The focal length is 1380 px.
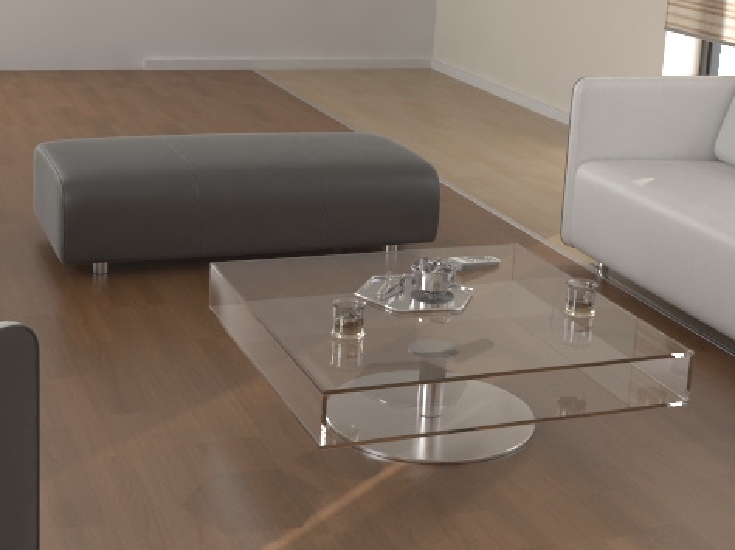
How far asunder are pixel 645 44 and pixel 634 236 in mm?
2456

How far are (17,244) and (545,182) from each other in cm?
235

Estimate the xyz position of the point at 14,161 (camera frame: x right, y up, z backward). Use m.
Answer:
(-1.49, 0.48, -5.87)

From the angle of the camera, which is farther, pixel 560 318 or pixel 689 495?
pixel 560 318

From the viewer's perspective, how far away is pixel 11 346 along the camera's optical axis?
2.09 meters

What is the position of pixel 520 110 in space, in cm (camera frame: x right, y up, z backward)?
(86, 92, -763)

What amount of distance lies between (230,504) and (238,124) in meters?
4.06

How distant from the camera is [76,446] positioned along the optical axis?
3.24m

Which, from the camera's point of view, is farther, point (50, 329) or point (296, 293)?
point (50, 329)

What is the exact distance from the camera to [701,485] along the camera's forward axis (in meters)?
3.18

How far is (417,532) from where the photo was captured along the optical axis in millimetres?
2917

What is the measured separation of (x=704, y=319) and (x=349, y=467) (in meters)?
1.38

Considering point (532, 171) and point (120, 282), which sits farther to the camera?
point (532, 171)

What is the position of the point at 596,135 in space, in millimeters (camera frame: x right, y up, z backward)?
(791, 481, -4703)

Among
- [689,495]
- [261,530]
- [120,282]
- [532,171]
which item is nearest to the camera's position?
[261,530]

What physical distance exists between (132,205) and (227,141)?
59cm

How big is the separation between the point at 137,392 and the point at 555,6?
14.7 ft

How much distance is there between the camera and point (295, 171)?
455cm

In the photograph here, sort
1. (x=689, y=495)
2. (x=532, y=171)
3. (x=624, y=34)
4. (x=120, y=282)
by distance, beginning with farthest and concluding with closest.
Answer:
(x=624, y=34) → (x=532, y=171) → (x=120, y=282) → (x=689, y=495)

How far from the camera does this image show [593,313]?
3.36 m

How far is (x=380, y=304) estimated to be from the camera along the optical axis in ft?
11.0

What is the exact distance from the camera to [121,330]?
13.1ft

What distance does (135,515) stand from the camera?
2.94m
